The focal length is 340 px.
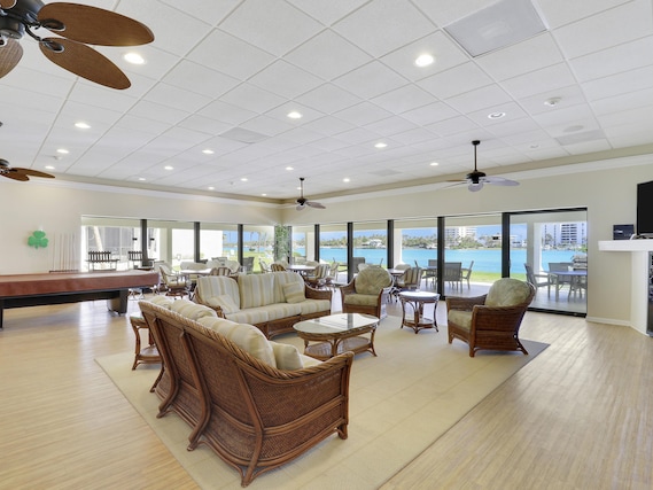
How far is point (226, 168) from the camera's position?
7.92 m

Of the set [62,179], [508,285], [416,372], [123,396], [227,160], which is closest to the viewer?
[123,396]

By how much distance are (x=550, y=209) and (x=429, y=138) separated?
351 centimetres

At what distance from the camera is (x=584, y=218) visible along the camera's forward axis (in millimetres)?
6985

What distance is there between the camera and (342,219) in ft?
37.5

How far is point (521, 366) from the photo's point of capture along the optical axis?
421cm

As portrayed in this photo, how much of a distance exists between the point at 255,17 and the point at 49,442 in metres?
3.64

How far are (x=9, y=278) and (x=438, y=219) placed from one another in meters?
9.29

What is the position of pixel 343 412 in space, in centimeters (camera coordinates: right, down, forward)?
(14, 131, 268)

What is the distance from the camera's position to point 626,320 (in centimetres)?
633

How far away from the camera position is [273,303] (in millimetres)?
5903

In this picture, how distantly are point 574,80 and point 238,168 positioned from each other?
6337 mm

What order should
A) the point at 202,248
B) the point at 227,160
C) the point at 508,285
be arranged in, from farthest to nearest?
the point at 202,248, the point at 227,160, the point at 508,285

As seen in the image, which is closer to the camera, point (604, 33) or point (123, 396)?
point (604, 33)

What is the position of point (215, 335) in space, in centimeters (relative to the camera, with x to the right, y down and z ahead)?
(-68, 56, 213)

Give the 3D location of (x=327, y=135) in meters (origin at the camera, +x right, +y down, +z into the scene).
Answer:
(0.02, -1.80, 5.67)

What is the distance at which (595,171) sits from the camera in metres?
6.63

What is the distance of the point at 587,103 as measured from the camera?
433 centimetres

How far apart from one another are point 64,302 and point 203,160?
3719mm

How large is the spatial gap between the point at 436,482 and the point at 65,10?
3346mm

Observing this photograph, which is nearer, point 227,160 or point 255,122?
point 255,122

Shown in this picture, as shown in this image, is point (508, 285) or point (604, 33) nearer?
point (604, 33)

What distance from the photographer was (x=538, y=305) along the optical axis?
7.69 meters
